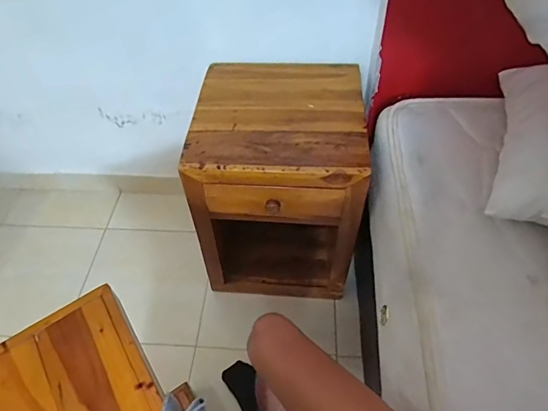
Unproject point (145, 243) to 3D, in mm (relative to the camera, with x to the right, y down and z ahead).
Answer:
(-434, 128, 1348)

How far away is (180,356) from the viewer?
113.7 centimetres

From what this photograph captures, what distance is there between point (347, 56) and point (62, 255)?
1.19m

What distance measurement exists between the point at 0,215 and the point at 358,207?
4.422ft

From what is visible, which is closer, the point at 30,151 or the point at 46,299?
the point at 46,299

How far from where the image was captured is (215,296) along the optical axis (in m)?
1.28

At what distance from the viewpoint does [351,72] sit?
108.2cm

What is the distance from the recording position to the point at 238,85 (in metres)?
1.03

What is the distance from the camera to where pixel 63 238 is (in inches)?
57.37

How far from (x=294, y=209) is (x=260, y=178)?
4.76 inches

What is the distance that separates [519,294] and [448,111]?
0.49 meters

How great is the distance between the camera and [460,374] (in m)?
0.60

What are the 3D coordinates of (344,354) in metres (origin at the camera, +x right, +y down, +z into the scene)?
(0.197, 0.418, 1.130)

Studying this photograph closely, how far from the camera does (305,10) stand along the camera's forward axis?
122.9 centimetres

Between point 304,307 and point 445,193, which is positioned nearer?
point 445,193

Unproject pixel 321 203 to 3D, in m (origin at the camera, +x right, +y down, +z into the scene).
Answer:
(0.108, -0.005, 0.906)

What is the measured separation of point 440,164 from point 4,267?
4.736 ft

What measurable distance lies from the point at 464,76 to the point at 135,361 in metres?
1.02

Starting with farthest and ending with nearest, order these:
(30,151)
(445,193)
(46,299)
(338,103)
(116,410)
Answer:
(30,151) > (46,299) > (338,103) > (445,193) > (116,410)

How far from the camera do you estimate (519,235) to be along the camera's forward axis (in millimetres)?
693

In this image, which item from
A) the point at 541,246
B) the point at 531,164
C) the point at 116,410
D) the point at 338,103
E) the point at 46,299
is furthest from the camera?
the point at 46,299

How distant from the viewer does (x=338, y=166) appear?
83.7 cm

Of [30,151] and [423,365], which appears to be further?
[30,151]
